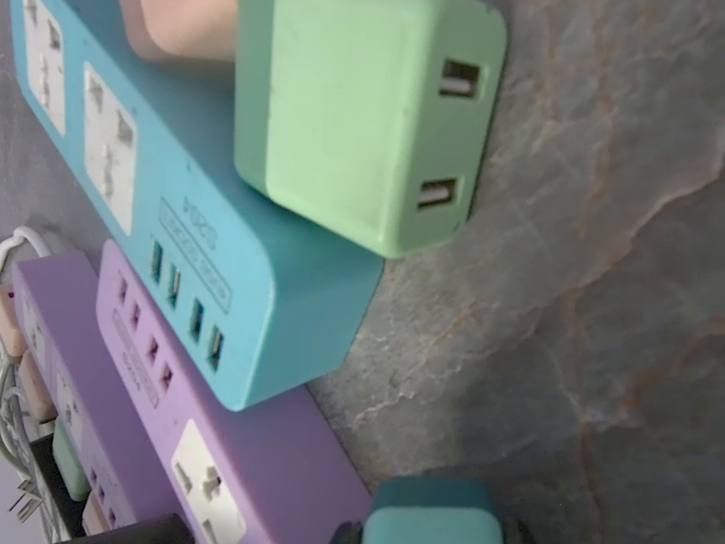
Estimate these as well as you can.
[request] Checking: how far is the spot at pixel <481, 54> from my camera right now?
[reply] 75 millimetres
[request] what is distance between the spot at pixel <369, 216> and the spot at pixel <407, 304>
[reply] 38 millimetres
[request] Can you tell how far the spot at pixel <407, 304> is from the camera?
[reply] 111 millimetres
